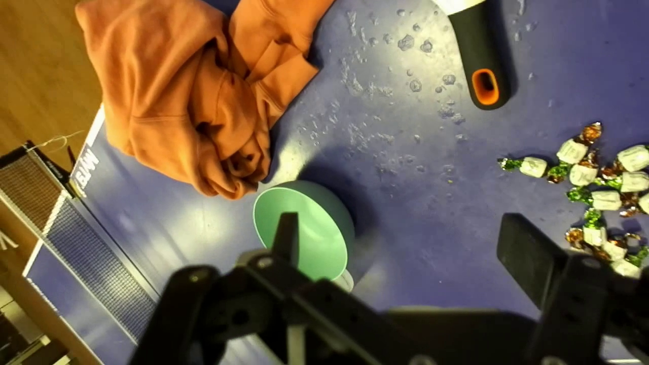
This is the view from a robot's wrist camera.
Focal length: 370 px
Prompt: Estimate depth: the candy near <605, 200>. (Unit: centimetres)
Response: 37 cm

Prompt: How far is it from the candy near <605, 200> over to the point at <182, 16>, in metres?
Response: 0.52 m

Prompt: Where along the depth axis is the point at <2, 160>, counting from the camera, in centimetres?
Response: 172 cm

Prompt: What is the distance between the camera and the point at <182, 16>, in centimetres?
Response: 46 cm

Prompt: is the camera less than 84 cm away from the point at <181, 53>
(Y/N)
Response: Y

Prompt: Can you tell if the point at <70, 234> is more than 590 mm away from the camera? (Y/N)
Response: Y

